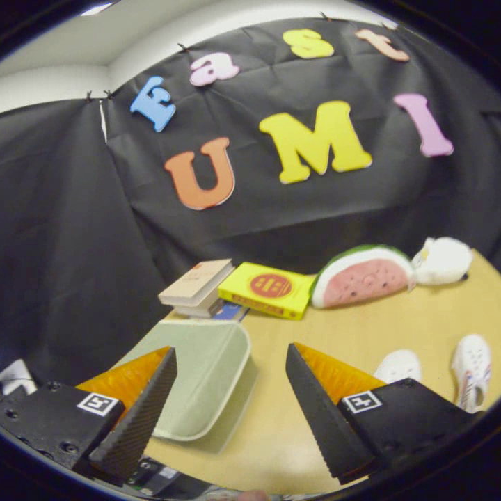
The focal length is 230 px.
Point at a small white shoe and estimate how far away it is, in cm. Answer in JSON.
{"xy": [398, 367], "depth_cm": 25.8}
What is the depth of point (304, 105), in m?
0.612
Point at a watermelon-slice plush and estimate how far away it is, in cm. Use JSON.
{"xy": [367, 272], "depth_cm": 48.8}
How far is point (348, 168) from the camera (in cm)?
66.4
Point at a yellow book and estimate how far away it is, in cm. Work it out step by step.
Position in the image: (262, 287)
Opposite edges: (223, 281), (309, 298)
Apparent size = √((309 - 223)² + (298 - 281)²) = 88 px
Real size ≈ 24.1 cm
Distance from the camera = focal length · real size / apparent size = 230 · 24.1 / 88 = 63.0 cm
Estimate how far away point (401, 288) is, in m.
0.473
